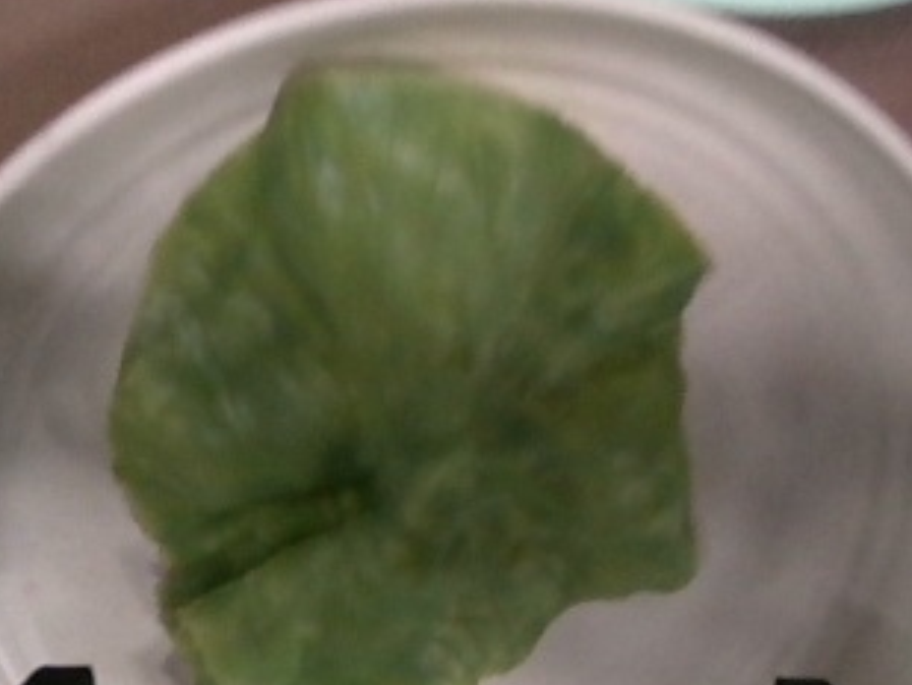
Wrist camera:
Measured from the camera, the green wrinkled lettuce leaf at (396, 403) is 16.6 centimeters away.
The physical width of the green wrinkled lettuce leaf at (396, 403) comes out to 10.2 centimeters.
